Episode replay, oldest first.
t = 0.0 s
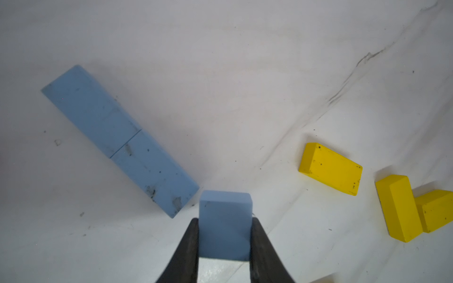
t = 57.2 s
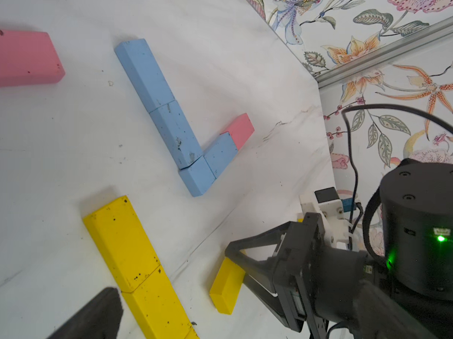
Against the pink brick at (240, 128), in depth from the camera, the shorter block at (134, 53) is closer.
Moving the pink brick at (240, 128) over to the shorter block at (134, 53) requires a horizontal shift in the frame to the left.
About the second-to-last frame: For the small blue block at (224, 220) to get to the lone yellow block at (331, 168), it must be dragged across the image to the right.
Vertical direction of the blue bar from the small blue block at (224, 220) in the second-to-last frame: up
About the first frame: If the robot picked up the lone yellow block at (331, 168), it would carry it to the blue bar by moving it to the left in the frame.
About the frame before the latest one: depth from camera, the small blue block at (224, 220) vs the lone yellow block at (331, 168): closer
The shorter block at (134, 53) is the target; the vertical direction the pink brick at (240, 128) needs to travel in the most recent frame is up.
